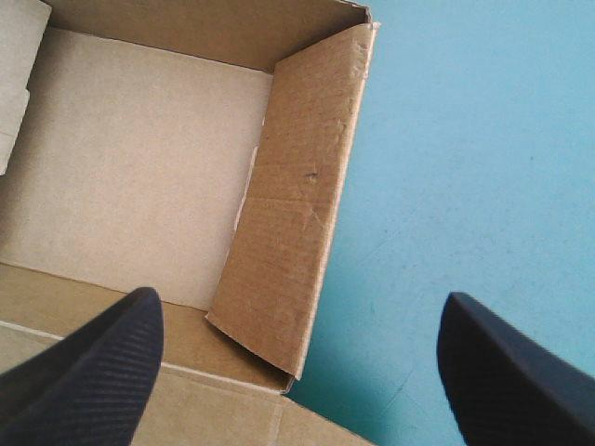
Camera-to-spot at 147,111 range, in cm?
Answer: 32.9
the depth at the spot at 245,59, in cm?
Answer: 31.8
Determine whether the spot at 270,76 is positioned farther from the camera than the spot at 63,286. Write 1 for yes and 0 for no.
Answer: 1
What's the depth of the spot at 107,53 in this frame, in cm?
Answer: 33.1
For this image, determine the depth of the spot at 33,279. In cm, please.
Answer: 29.1
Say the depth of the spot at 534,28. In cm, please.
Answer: 34.2
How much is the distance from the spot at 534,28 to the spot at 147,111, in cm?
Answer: 28.9
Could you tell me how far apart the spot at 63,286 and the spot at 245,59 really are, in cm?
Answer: 19.0
